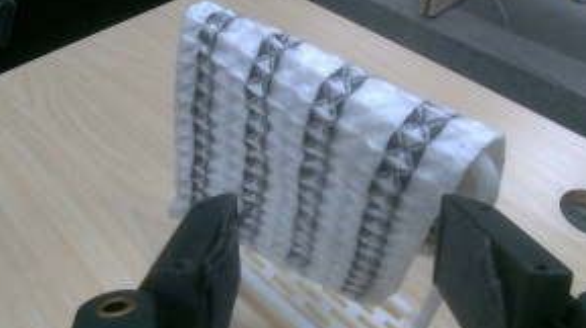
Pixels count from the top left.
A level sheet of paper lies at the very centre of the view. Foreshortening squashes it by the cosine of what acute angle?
About 43 degrees.
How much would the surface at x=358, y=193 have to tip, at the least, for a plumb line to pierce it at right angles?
About 87 degrees.
